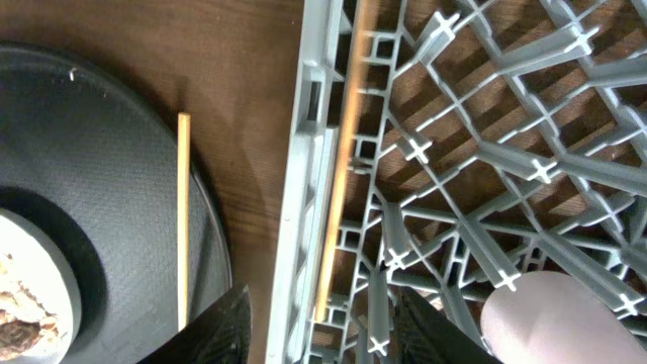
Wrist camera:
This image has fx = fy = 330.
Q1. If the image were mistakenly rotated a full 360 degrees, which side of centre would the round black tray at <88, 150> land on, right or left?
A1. left

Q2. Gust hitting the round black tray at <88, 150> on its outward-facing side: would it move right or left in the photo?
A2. right

